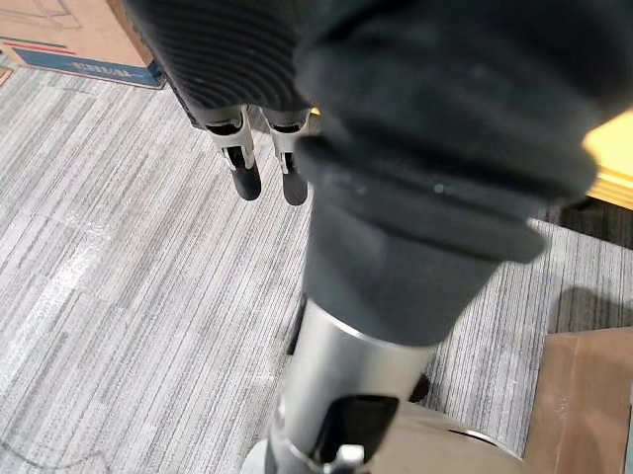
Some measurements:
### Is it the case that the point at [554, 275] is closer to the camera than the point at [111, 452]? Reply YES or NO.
NO

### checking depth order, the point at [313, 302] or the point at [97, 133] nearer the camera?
the point at [313, 302]

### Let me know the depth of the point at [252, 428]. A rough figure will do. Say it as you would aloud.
four hundred ninety-nine millimetres

